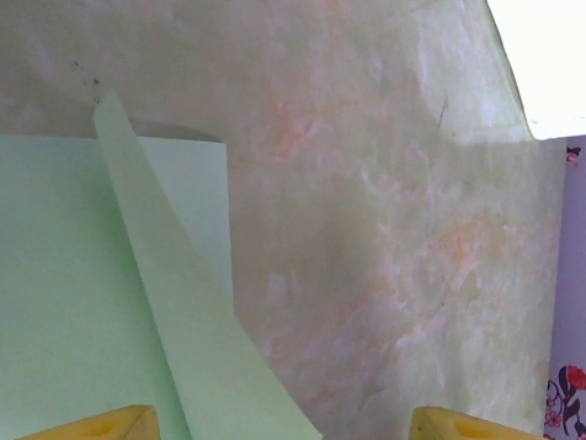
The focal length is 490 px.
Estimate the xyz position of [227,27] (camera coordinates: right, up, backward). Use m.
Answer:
(-0.026, 0.074, -0.191)

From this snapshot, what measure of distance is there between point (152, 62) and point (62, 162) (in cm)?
4.8

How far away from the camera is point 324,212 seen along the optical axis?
0.787ft

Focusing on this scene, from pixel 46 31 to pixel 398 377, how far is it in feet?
0.859

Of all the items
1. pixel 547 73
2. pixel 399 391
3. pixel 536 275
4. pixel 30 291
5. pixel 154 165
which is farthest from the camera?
pixel 536 275

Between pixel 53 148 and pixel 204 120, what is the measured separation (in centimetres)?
5.9

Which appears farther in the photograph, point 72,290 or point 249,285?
point 249,285

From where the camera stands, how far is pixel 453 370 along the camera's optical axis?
0.367 metres

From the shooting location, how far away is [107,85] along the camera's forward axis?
153 mm

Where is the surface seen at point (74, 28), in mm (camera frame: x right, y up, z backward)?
(-65, 57, -145)

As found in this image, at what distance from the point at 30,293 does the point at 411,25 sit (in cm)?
26.4

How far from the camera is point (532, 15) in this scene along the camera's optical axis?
1.285ft

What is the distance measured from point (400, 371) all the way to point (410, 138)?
5.76 inches

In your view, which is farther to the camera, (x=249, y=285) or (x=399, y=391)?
(x=399, y=391)

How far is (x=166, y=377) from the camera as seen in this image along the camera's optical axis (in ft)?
0.559

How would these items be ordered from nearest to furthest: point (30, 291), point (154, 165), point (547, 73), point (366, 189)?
1. point (30, 291)
2. point (154, 165)
3. point (366, 189)
4. point (547, 73)

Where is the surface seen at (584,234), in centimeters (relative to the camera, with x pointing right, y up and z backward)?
(38.1, -2.0, -63.9)

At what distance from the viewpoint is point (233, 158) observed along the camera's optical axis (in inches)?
7.64

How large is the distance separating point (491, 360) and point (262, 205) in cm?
32.6

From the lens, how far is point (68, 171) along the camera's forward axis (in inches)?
5.65

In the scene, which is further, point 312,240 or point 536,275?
point 536,275

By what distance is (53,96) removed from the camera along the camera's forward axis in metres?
0.140

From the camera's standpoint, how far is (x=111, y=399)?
15.3 centimetres
